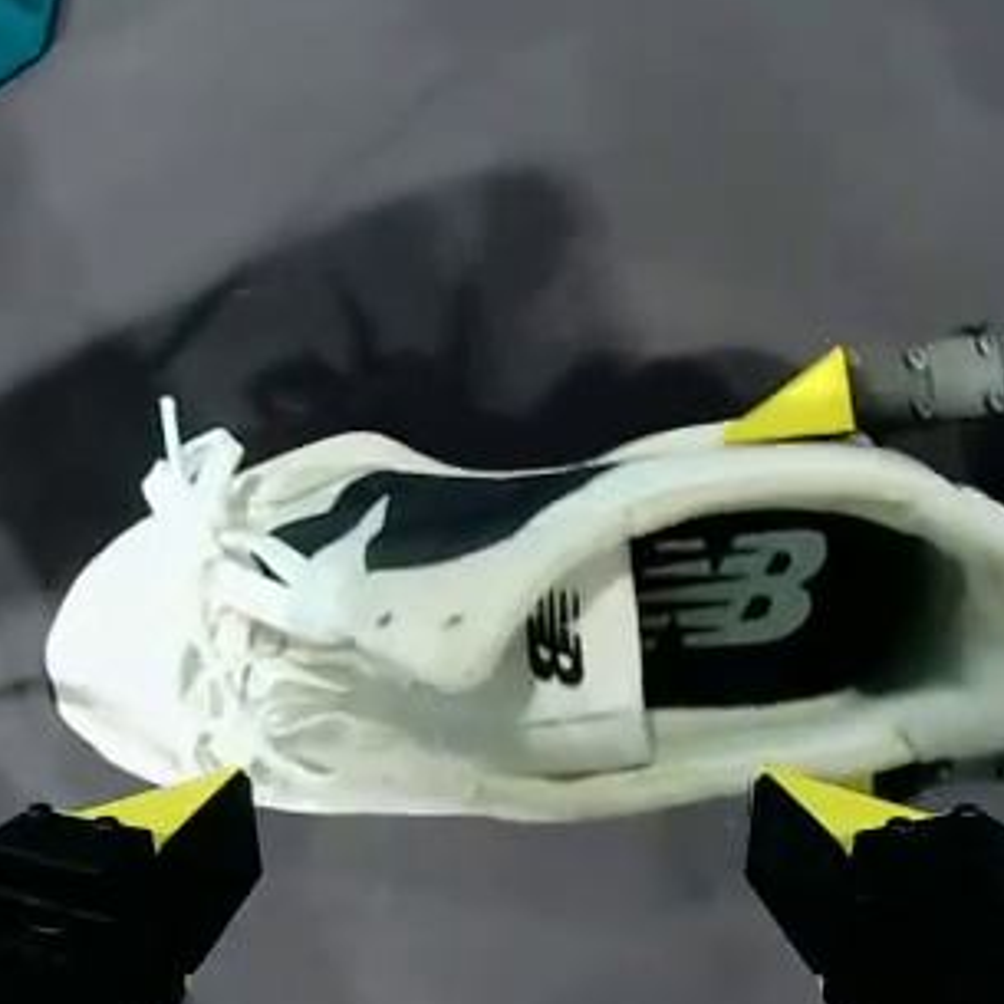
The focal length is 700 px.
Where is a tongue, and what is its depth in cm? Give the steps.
Position in the image: (584, 715)
Endpoints: (528, 667), (639, 656)
Span in the image = sqrt((639 - 528)^2 + (667 - 656)^2) = 112 px
Actual span: about 2.2 cm
Depth = focal length * actual span / span in the image = 700 * 2.2 / 112 = 13.8 cm
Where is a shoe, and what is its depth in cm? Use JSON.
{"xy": [363, 623], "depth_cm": 13.4}
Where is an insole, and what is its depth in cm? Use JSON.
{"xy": [765, 607], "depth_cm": 16.9}
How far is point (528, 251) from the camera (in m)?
0.214
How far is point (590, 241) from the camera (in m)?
0.211
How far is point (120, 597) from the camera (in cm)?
18.0
